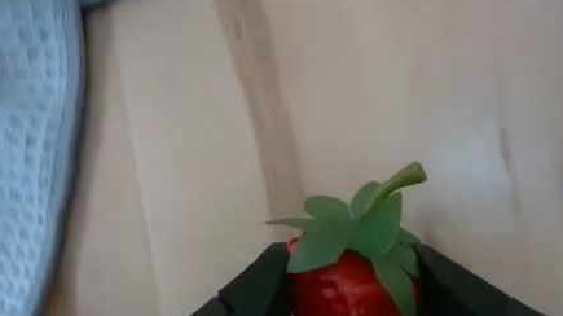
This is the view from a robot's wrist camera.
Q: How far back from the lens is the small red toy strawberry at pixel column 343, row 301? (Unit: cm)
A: 9 centimeters
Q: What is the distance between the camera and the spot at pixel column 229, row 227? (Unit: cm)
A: 16 centimeters
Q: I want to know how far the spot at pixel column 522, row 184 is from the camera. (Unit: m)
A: 0.14 meters
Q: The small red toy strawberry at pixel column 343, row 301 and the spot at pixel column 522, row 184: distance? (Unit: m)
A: 0.09 meters
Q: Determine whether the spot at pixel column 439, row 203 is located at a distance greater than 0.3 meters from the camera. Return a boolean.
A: false
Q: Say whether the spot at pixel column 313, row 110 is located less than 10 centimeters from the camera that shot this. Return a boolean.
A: false
